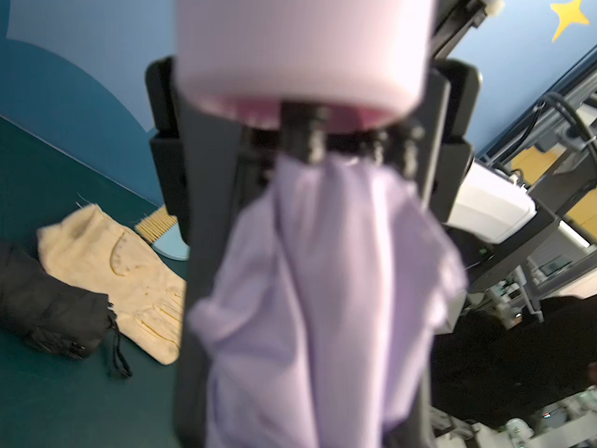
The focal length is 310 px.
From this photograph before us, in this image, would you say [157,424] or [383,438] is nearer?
[383,438]

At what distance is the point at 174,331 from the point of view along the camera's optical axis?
0.420 m

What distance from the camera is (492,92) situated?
57.5 centimetres

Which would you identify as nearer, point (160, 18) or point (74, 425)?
point (74, 425)

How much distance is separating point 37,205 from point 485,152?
77.9 cm

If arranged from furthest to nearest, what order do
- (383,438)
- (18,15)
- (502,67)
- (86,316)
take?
(502,67) → (18,15) → (86,316) → (383,438)

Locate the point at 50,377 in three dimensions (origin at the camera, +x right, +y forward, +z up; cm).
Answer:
(-24.8, 29.8, -14.3)

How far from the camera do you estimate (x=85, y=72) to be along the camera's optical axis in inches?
19.72

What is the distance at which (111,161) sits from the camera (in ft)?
1.873

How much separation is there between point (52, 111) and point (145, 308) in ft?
1.167

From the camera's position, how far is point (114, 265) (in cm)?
42.0

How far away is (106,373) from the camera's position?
338mm

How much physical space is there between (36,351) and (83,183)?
264mm

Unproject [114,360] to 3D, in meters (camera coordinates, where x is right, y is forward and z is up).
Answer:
(-0.213, 0.350, -0.148)

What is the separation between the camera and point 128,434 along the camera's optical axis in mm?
315

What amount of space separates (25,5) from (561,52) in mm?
833

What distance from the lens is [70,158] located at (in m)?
0.493

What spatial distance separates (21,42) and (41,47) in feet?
0.077

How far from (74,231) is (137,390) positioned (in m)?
0.211

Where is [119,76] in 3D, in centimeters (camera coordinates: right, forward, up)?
(-29.2, 51.4, 22.3)

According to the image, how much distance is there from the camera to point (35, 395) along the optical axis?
0.923ft

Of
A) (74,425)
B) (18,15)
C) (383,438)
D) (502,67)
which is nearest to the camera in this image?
(383,438)

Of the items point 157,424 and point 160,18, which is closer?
point 157,424
